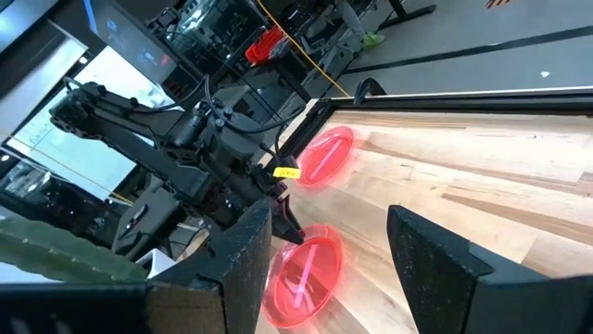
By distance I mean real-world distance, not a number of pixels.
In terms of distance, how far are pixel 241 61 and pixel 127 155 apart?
129.66 inches

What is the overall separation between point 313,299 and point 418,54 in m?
2.749

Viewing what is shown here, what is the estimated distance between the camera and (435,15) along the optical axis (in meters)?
2.930

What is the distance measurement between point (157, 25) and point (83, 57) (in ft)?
8.659

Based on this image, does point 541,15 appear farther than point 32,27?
No

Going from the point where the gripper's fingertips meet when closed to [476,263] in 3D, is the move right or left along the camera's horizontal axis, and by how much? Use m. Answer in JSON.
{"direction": "right", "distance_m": 0.027}

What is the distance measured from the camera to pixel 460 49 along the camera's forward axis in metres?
2.252

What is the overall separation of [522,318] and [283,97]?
12.839ft

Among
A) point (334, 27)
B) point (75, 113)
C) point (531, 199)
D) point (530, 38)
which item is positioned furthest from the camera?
point (334, 27)

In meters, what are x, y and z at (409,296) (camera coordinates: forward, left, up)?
(0.088, -0.032, -0.038)

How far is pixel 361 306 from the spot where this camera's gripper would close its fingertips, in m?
0.287

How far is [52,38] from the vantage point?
293.5 centimetres

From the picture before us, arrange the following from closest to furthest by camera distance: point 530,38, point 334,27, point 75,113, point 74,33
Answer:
point 75,113 < point 530,38 < point 74,33 < point 334,27

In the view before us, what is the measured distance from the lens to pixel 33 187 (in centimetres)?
290.7

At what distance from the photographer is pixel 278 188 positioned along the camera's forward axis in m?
0.507

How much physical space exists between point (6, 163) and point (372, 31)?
4.108 meters

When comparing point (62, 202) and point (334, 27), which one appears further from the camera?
point (334, 27)

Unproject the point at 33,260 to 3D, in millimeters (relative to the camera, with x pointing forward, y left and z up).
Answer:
(427, 385, -131)

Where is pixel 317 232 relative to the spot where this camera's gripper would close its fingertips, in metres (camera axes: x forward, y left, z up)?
(0.381, -0.014, -0.085)

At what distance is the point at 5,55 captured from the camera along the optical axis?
2.804 metres

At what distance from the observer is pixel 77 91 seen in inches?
18.74

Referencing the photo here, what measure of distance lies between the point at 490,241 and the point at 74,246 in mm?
567

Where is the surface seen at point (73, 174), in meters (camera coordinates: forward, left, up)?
(2.857, 2.194, -0.059)

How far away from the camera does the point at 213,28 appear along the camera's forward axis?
3.439 metres

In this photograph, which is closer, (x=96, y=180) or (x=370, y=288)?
(x=370, y=288)

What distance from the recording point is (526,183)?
0.312 m

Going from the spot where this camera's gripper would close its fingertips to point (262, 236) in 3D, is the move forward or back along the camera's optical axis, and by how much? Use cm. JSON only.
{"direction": "back", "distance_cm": 2.2}
